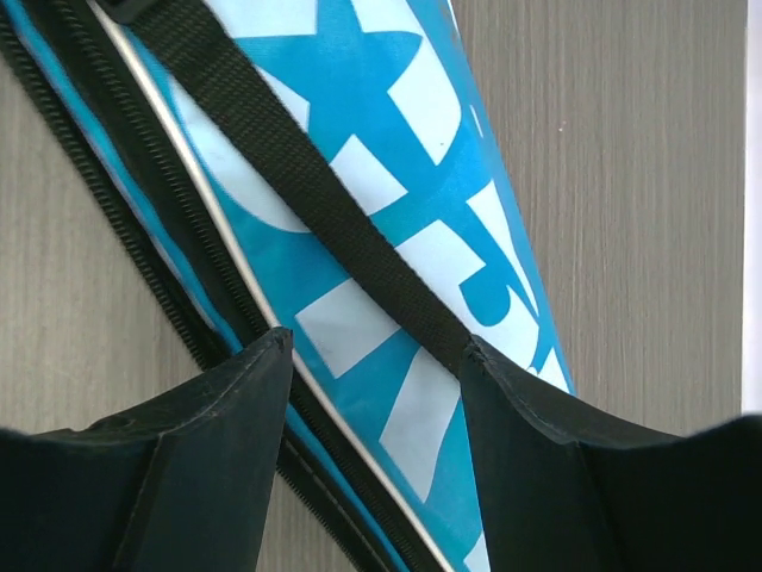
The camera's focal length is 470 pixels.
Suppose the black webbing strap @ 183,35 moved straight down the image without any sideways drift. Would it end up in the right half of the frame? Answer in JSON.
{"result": "no"}
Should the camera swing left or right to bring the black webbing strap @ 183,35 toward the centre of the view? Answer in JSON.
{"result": "left"}
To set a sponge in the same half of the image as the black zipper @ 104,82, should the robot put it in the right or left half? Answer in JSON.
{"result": "left"}
